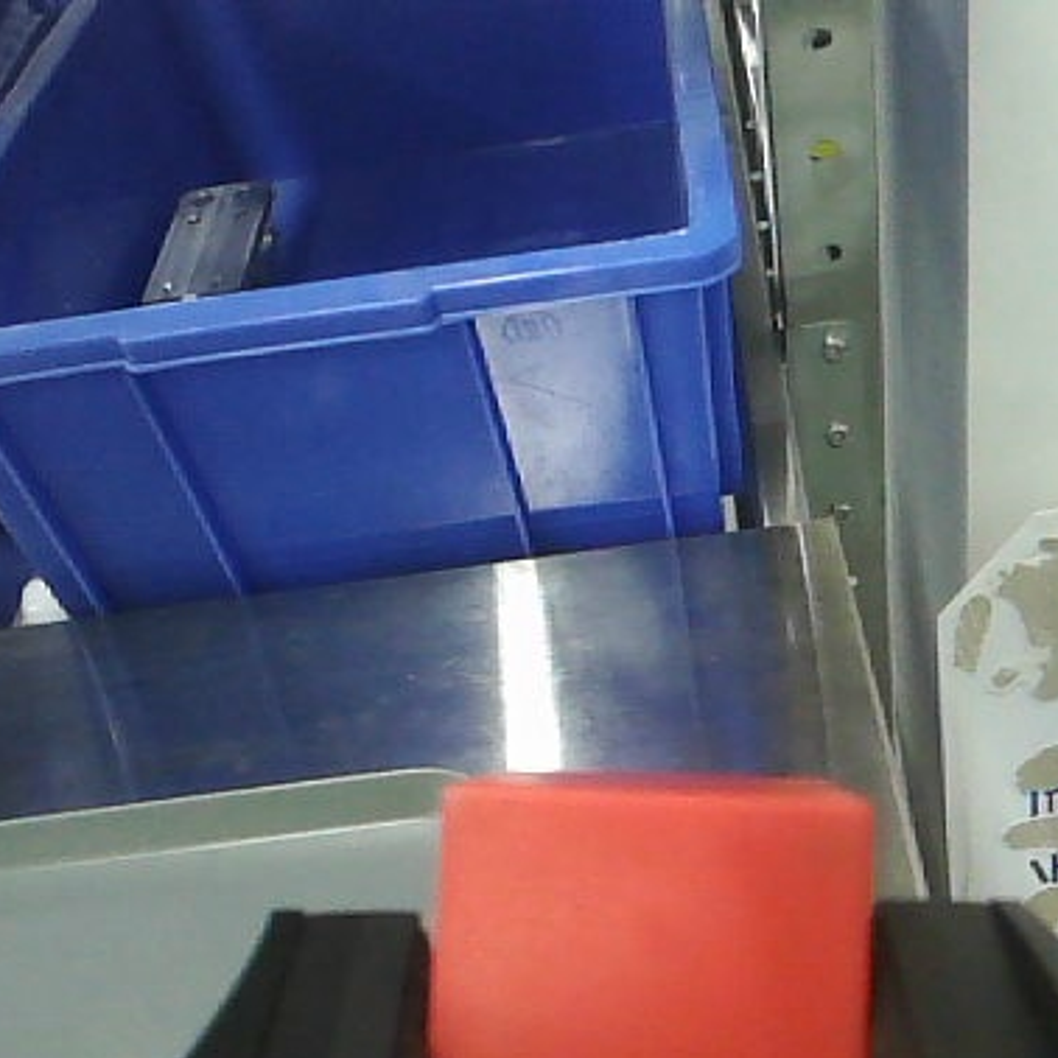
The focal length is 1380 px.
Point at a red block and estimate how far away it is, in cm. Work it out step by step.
Pixel: (647, 1028)
Endpoints: (432, 1005), (866, 1016)
Size in pixels = √((866 - 432)² + (1016 - 1005)²) = 434 px
Real size ≈ 3.4 cm
Depth = focal length · real size / size in pixels = 1380 · 3.4 / 434 = 10.8 cm
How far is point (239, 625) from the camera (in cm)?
59.1
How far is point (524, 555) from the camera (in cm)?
60.7
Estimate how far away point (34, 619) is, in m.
0.67
